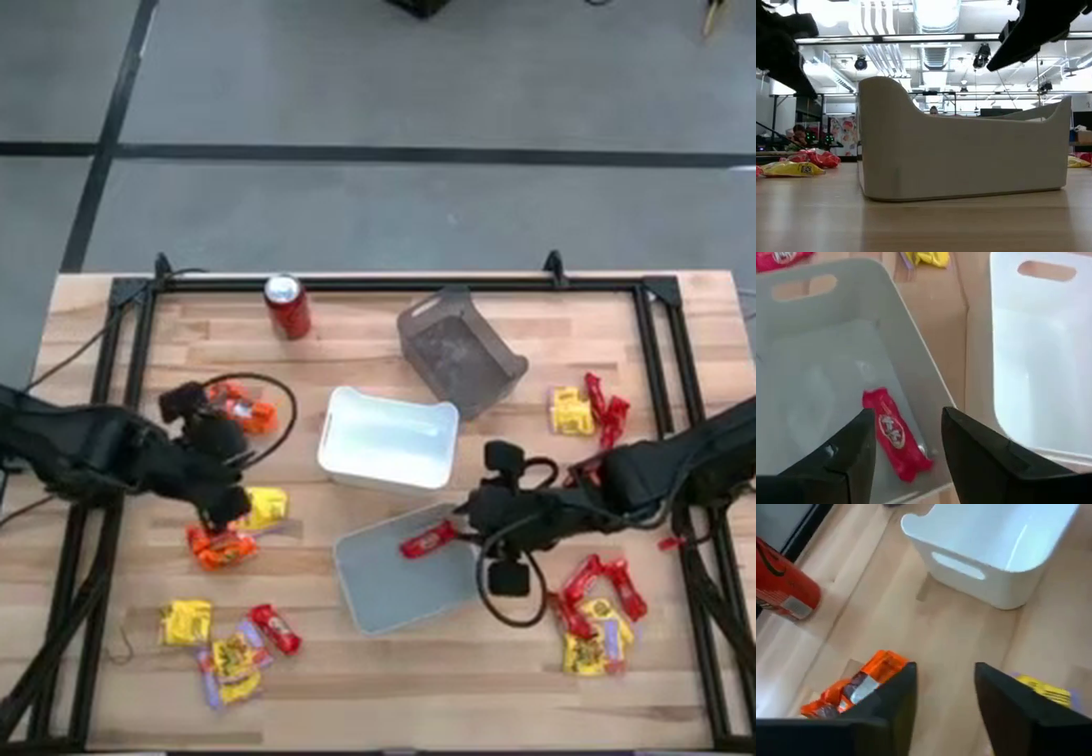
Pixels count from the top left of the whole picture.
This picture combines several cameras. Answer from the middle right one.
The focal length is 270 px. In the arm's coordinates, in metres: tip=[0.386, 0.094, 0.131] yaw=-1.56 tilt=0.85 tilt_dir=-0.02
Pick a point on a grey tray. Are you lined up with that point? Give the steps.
Grey tray: at (777, 361)
Spot straight below the gripper: (898, 468)
Offset right in the picture ~ -0.117 m
Offset up in the picture ~ 0.101 m
Picture right, in the arm's axes = (cos(yaw), sin(yaw)) = (cos(-1.56), sin(-1.56)) = (0.011, -1.000)
Picture up, in the arm's axes = (-sin(yaw), cos(yaw)) = (1.000, 0.011)
Move = offset right * picture right + offset up * picture up = -0.117 * (0.011, -1.000) + 0.101 * (1.000, 0.011) = (0.100, 0.118) m
Goal = tip + move = (0.386, 0.094) + (0.100, 0.118) = (0.486, 0.212) m
Distance to move = sqrt(0.100**2 + 0.118**2) = 0.155 m
Lined up (within 0.02 m)? 0.155 >= 0.02, so no
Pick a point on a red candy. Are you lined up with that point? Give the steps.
Red candy: at (894, 445)
Spot straight below the gripper: (898, 468)
Offset right in the picture ~ -0.003 m
Offset up in the picture ~ 0.018 m
Picture right, in the arm's axes = (cos(yaw), sin(yaw)) = (cos(-1.56), sin(-1.56)) = (0.011, -1.000)
Picture up, in the arm's axes = (-sin(yaw), cos(yaw)) = (1.000, 0.011)
Move = offset right * picture right + offset up * picture up = -0.003 * (0.011, -1.000) + 0.018 * (1.000, 0.011) = (0.018, 0.003) m
Goal = tip + move = (0.386, 0.094) + (0.018, 0.003) = (0.404, 0.097) m
Distance to move = sqrt(0.018**2 + 0.003**2) = 0.018 m
Lined up (within 0.02 m)? 0.018 < 0.02, so yes
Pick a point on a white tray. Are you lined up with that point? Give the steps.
White tray: at (1062, 338)
Spot straight below the gripper: (898, 468)
Offset right in the picture ~ 0.193 m
Offset up in the picture ~ 0.148 m
Picture right, in the arm's axes = (cos(yaw), sin(yaw)) = (cos(-1.56), sin(-1.56)) = (0.011, -1.000)
Picture up, in the arm's axes = (-sin(yaw), cos(yaw)) = (1.000, 0.011)
Move = offset right * picture right + offset up * picture up = 0.193 * (0.011, -1.000) + 0.148 * (1.000, 0.011) = (0.150, -0.191) m
Goal = tip + move = (0.386, 0.094) + (0.150, -0.191) = (0.536, -0.097) m
Distance to move = sqrt(0.150**2 + (-0.191)**2) = 0.243 m
Lined up (within 0.02 m)? 0.243 >= 0.02, so no
